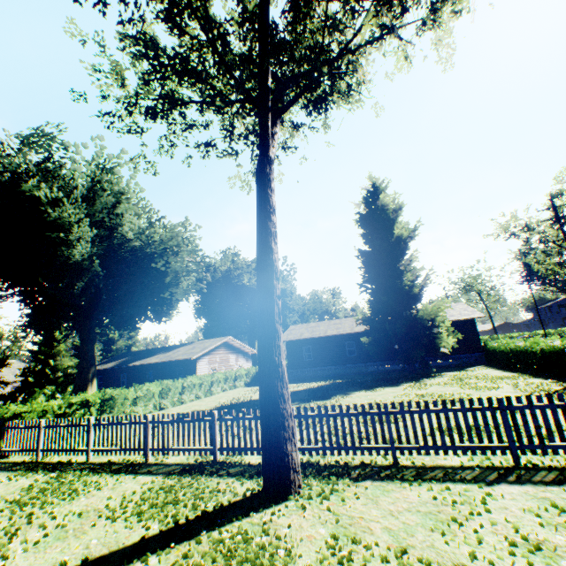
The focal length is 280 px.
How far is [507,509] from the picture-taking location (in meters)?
4.64

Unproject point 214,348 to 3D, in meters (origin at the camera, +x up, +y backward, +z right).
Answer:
(-7.73, -33.22, -8.05)

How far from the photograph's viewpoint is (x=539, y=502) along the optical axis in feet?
15.5

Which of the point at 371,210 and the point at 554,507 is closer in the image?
the point at 554,507

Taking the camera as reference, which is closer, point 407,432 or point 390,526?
point 390,526

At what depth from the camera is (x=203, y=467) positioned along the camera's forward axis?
7973mm

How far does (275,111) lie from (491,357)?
29811mm

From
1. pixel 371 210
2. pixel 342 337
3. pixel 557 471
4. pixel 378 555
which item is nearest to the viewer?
pixel 378 555

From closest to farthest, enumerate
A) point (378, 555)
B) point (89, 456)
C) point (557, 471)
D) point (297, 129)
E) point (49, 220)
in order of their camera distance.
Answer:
point (378, 555) < point (557, 471) < point (89, 456) < point (297, 129) < point (49, 220)

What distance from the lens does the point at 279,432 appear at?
6.04 meters

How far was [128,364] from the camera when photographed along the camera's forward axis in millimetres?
34000

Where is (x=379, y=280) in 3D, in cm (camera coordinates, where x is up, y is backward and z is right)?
(21, -2641, 904)

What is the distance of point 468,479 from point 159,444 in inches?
334

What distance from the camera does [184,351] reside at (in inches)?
1307

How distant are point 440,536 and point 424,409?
3.06m

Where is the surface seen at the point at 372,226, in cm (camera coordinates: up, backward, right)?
(595, -3000, 952)

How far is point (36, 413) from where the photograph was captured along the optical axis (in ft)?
40.2

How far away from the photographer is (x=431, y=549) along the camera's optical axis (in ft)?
12.9

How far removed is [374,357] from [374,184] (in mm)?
18062

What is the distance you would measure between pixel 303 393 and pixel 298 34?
2052 centimetres

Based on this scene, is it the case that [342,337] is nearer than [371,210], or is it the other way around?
[371,210]

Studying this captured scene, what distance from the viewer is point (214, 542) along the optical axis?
4543 millimetres

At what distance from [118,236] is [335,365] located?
2561 centimetres
